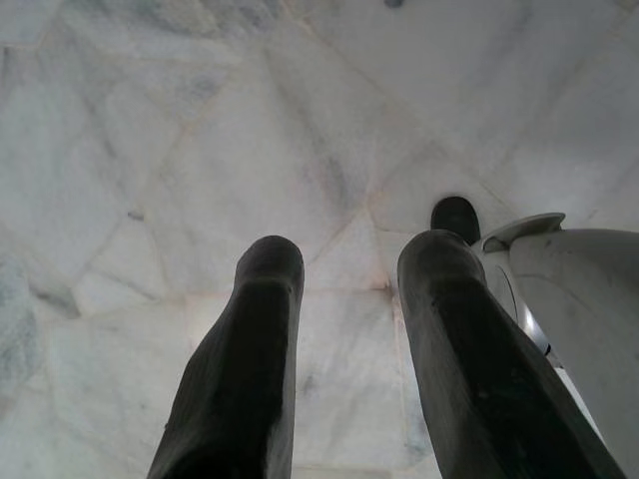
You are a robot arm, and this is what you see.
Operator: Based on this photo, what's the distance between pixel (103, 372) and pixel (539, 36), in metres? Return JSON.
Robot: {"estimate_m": 0.872}
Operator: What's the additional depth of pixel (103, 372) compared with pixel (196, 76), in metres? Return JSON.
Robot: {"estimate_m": 0.095}
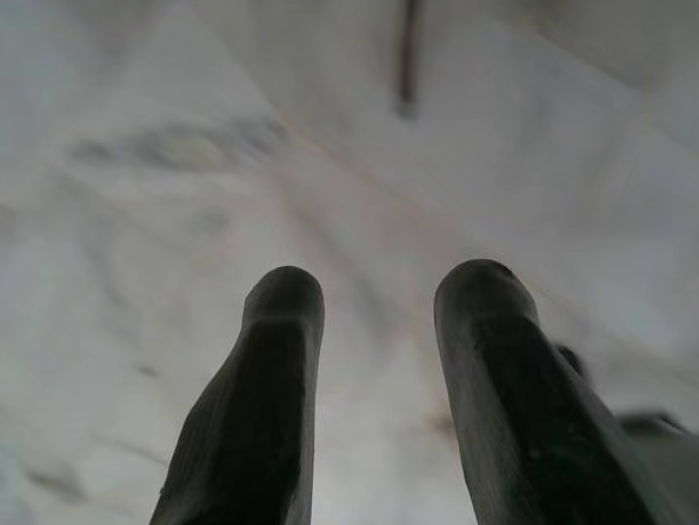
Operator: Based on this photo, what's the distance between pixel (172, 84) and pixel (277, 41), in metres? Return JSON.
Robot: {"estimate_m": 0.190}
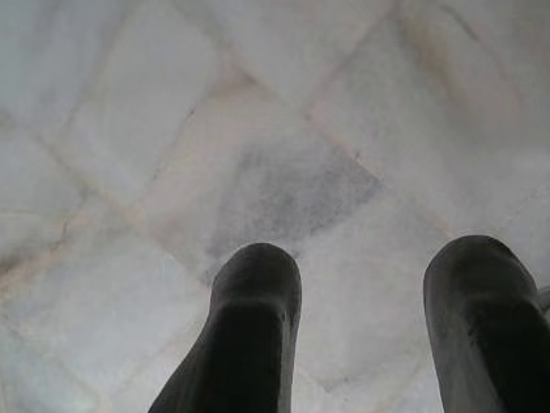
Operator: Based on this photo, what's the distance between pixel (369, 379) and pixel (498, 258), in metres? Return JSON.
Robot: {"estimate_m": 0.563}
